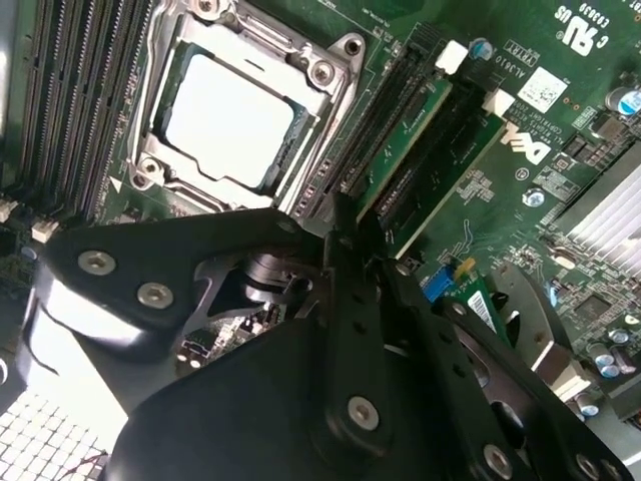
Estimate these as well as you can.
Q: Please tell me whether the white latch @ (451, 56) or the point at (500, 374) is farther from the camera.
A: white latch @ (451, 56)
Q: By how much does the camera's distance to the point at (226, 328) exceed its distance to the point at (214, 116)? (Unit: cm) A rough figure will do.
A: 7
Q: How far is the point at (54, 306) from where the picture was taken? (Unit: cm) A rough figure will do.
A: 7
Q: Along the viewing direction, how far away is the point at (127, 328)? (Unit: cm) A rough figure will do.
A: 7
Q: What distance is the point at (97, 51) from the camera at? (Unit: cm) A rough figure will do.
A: 15
